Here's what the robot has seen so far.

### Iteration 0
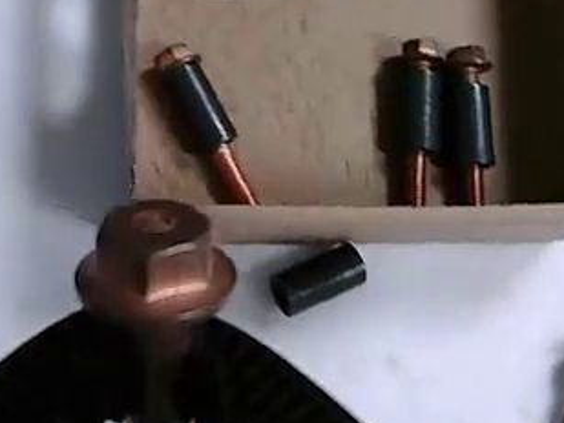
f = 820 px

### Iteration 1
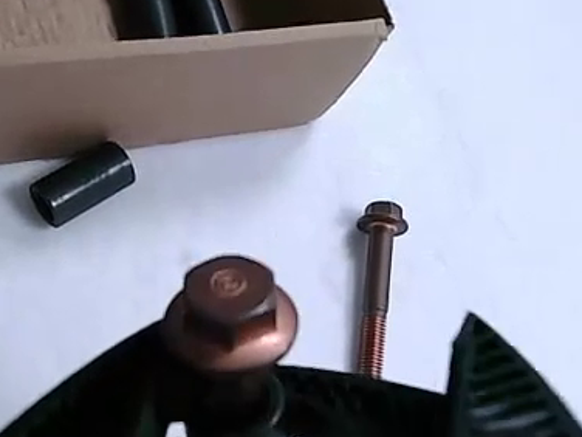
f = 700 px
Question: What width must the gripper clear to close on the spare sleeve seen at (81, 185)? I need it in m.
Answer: 0.018 metres.

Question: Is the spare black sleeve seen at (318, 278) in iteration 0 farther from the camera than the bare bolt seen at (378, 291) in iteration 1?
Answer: Yes.

